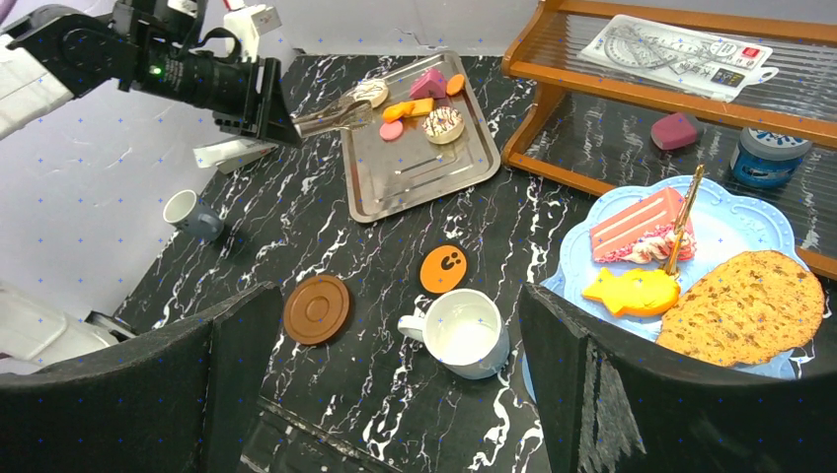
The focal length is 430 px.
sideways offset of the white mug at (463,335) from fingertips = Right 6.4 cm
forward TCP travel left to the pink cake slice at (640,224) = 12.4 cm
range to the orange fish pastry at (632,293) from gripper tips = 22.2 cm
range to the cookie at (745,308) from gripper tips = 23.9 cm
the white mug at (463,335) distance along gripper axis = 15.9 cm
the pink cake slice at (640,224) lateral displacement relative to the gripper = Right 17.1 cm
